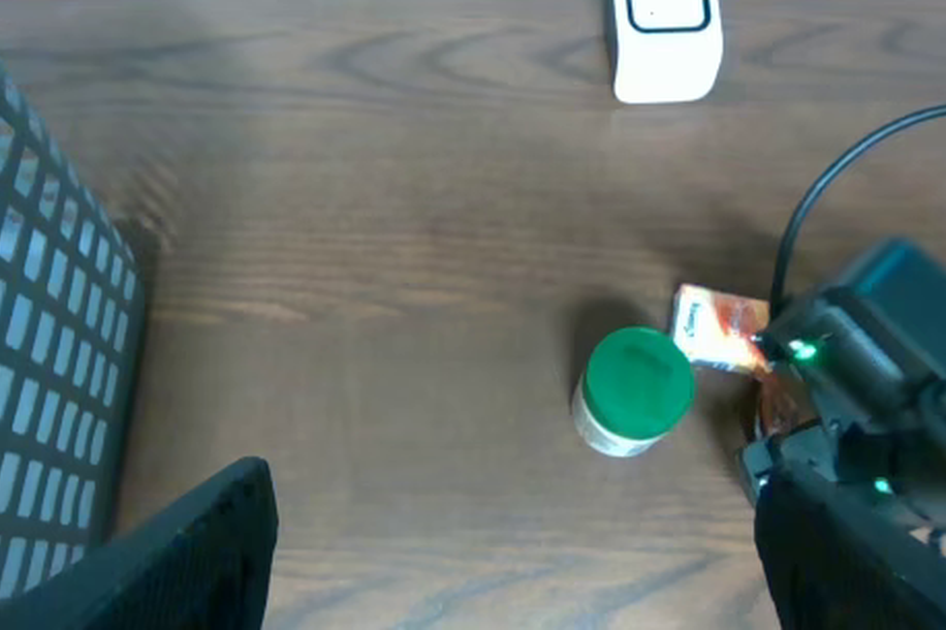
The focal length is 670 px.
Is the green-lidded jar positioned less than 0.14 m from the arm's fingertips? No.
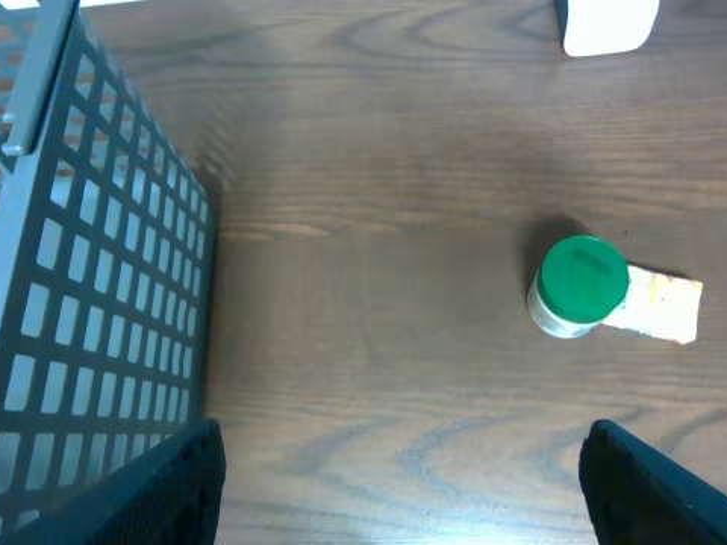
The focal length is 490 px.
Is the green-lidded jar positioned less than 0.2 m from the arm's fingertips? No.
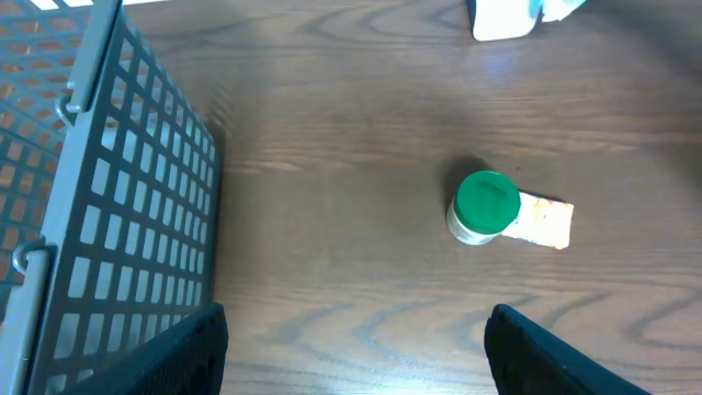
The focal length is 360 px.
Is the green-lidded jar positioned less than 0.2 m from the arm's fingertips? No.
